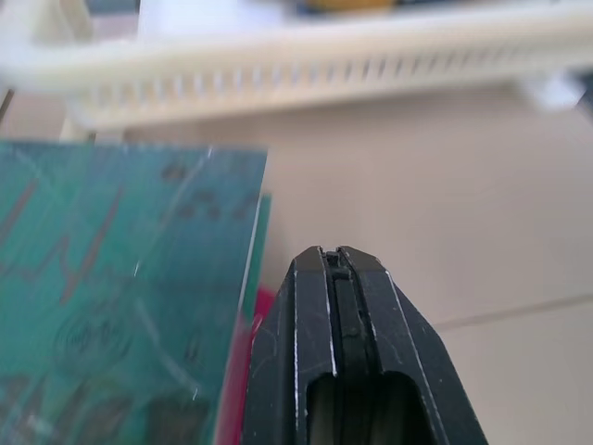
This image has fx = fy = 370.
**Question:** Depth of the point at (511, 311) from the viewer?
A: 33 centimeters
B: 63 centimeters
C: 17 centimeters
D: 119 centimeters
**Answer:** C

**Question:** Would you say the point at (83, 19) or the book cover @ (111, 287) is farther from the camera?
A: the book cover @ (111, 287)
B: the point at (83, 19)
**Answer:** B

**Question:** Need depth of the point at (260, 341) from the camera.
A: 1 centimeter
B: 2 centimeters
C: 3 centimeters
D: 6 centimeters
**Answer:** D

